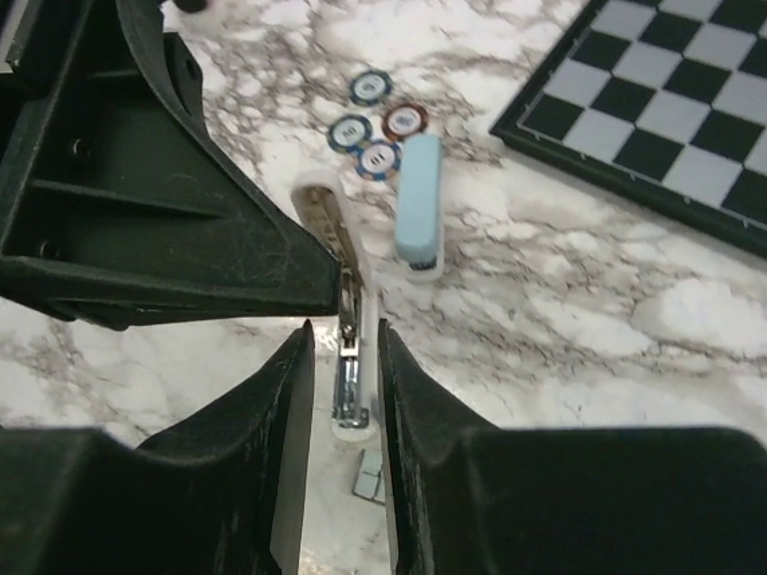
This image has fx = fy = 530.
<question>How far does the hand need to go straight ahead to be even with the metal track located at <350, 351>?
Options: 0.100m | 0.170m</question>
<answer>0.100m</answer>
